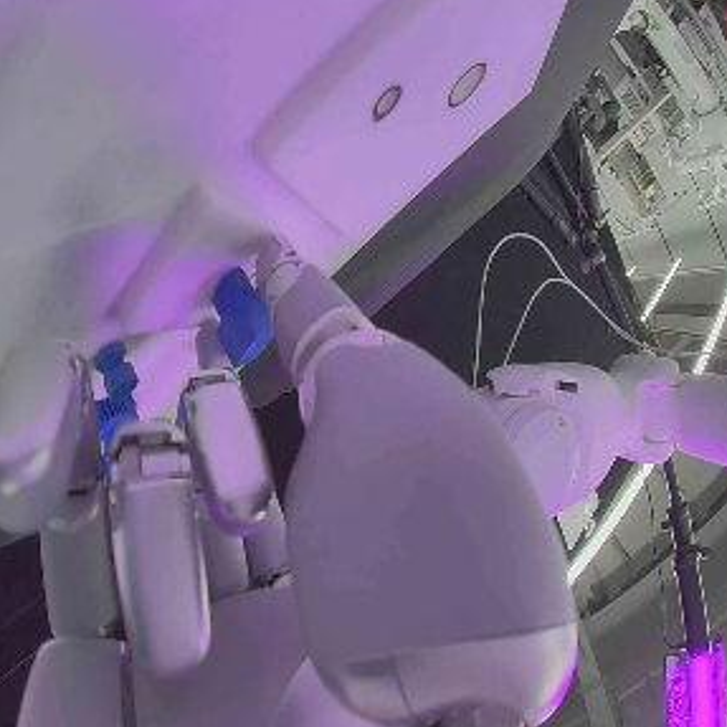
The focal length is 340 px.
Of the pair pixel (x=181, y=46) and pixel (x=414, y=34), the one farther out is pixel (x=414, y=34).
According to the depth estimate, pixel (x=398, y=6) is 8 centimeters from the camera.
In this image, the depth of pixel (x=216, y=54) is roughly 6 centimeters.
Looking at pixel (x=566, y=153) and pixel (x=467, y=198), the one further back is pixel (x=566, y=153).
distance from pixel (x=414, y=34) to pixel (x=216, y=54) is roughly 6 centimeters
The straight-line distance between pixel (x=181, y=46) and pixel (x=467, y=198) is 38 centimeters.
